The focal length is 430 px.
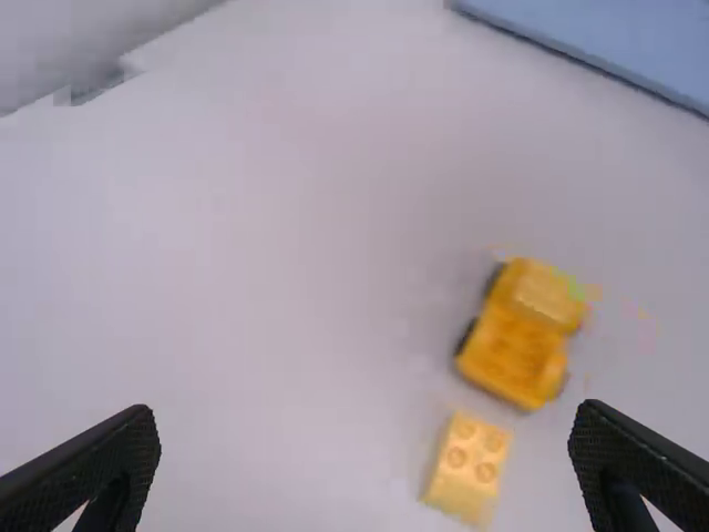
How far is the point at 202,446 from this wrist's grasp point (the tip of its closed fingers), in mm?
175

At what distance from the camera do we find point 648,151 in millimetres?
411

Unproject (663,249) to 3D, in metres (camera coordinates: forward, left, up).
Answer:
(0.347, -0.242, 0.016)

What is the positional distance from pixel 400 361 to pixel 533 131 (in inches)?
10.58

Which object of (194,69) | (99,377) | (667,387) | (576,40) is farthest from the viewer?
(576,40)

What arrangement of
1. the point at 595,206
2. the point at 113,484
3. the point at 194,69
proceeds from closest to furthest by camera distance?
the point at 113,484
the point at 595,206
the point at 194,69

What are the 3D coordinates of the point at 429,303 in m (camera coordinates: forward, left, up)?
(0.296, -0.044, -0.022)

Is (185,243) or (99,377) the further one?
(185,243)

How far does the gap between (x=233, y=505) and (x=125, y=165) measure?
0.256m

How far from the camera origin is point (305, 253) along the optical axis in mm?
304

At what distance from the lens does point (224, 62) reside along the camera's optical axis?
0.408m

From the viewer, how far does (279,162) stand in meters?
0.347

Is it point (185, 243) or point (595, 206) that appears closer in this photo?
point (185, 243)

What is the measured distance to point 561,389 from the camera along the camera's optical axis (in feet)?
0.900

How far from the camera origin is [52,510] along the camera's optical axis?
0.210 ft

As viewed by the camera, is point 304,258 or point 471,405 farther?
point 304,258

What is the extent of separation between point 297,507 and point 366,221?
7.62 inches

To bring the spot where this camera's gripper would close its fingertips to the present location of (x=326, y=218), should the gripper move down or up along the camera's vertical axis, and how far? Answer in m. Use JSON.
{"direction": "up", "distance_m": 0.073}

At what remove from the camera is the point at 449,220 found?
1.103 ft

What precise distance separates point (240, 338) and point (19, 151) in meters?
0.235

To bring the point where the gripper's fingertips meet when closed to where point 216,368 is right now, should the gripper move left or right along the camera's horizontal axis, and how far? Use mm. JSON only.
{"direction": "left", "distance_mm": 88}

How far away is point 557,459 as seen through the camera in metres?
0.251

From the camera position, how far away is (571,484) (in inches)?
9.63

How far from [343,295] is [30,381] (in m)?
0.186

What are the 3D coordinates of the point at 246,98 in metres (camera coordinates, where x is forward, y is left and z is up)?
(0.384, 0.105, 0.153)

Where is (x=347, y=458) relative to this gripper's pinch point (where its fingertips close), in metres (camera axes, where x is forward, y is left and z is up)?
(0.144, 0.010, -0.070)

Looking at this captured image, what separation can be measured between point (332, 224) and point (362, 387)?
123 millimetres
